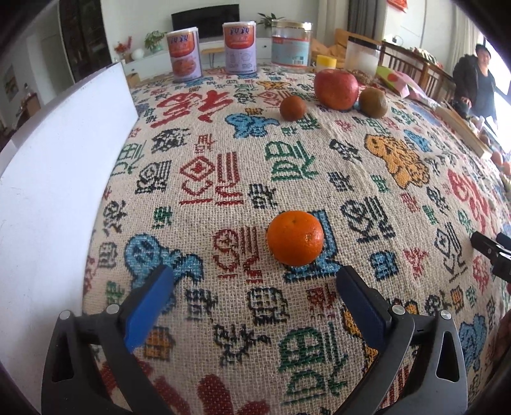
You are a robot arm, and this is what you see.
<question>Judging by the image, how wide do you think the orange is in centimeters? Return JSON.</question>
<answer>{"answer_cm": 3.2}</answer>
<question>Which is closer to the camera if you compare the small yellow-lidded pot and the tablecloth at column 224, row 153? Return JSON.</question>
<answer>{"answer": "tablecloth"}</answer>
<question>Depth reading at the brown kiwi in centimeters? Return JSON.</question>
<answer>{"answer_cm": 21.1}</answer>
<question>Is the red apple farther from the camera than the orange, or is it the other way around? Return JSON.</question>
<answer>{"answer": "red apple"}</answer>
